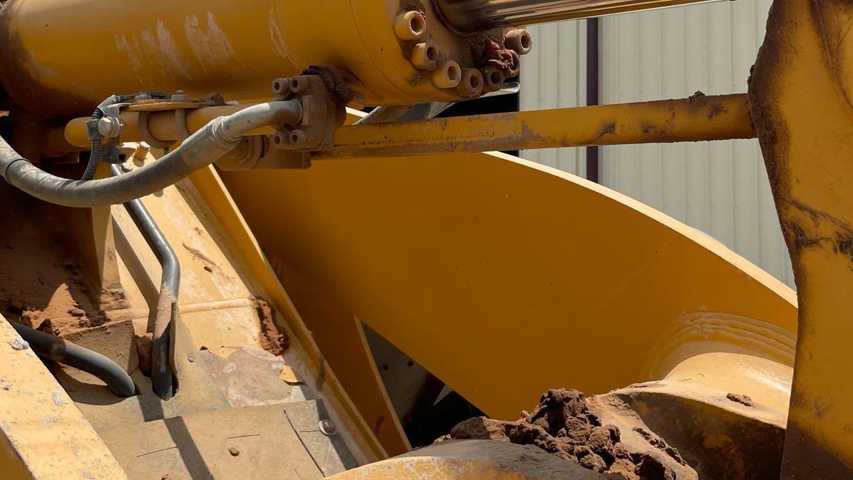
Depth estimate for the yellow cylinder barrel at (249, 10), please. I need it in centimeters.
around 249.4 cm
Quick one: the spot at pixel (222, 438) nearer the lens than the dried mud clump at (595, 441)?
no
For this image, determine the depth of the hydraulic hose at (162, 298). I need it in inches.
around 113.7 in
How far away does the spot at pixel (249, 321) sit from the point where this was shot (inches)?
around 123.7 in
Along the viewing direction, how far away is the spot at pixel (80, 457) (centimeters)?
around 187.8 cm
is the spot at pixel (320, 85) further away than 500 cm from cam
no
